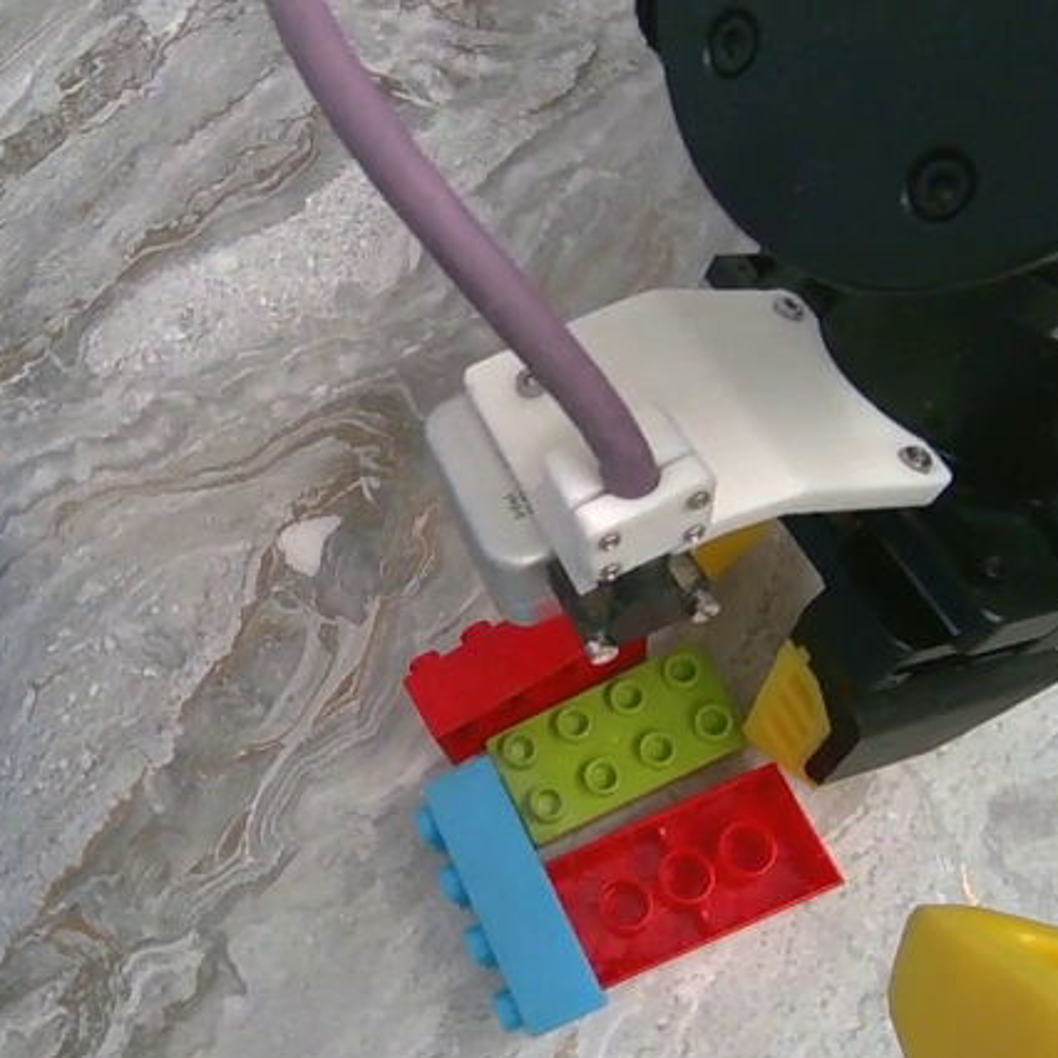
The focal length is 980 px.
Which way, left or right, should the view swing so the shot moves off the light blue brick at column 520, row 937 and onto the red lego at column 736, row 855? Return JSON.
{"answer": "right"}
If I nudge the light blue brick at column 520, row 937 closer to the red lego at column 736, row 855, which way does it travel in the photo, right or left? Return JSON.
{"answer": "right"}
